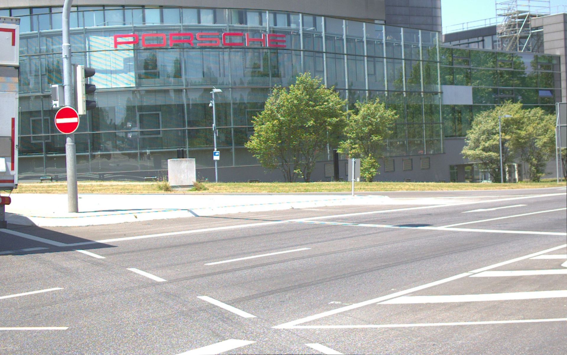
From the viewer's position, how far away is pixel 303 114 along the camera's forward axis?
167 ft

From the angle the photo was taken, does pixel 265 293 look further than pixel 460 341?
Yes

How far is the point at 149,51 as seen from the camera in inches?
2154

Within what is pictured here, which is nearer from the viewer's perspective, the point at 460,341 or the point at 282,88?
the point at 460,341

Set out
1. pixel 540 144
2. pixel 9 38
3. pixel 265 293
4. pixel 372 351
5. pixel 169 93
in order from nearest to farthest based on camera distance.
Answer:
pixel 372 351
pixel 265 293
pixel 9 38
pixel 169 93
pixel 540 144

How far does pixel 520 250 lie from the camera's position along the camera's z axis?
56.0 ft

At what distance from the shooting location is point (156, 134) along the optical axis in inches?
2173

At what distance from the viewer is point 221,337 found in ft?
29.1

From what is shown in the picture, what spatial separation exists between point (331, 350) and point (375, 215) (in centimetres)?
1793

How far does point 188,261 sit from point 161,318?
195 inches

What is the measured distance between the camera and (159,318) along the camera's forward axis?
9.89 meters

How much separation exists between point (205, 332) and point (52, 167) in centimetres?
4849

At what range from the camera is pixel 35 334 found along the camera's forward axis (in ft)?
29.4

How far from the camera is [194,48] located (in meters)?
54.7

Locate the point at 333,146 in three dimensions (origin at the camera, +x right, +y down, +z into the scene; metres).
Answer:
(2.73, -1.43, 52.88)

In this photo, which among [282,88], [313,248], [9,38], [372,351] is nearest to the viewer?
[372,351]

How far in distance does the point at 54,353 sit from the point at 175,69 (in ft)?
156

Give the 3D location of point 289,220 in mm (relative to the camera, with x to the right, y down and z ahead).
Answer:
(179, 1087, 23687)

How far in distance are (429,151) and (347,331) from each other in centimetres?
6287

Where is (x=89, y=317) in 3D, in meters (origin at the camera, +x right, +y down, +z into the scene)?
(-1.88, 1.39, 9.88)

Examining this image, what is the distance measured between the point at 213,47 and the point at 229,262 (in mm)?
40948

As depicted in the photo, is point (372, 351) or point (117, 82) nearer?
point (372, 351)

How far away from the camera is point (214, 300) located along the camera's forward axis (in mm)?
11052
